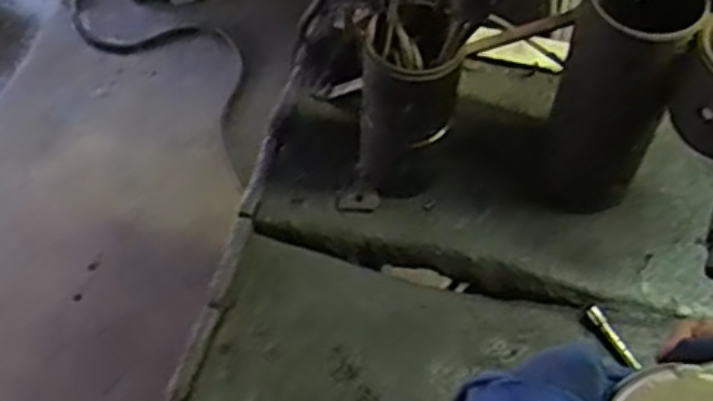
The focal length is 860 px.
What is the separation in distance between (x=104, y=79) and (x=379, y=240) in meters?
1.576

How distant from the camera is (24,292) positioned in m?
1.832

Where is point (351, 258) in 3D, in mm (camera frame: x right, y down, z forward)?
(-5, 55, 819)

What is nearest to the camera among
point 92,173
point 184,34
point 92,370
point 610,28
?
point 610,28

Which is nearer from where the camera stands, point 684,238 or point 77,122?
point 684,238

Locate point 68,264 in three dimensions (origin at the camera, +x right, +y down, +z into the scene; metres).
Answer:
(-0.611, 0.135, 1.865)

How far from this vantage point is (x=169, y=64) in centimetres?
219.8

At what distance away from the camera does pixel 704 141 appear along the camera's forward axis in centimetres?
65.0

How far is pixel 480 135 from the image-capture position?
83.9cm

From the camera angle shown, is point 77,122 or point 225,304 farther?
point 77,122

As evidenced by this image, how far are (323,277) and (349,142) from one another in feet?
0.472

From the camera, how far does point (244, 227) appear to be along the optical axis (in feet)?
2.658

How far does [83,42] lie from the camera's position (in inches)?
91.16

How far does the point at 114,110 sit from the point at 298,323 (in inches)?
58.35

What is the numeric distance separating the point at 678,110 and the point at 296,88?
0.404 m

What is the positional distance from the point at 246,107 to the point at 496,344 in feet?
4.739

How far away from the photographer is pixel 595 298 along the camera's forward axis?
77.3cm

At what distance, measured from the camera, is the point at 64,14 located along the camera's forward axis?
243.2cm

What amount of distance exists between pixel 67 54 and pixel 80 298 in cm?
76.8

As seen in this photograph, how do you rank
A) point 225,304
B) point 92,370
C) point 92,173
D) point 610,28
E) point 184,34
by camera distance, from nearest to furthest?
point 610,28 < point 225,304 < point 92,370 < point 92,173 < point 184,34

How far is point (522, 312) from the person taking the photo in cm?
76.4

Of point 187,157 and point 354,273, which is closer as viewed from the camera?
point 354,273

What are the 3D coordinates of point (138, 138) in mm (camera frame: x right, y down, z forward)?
(-508, -145, 2037)
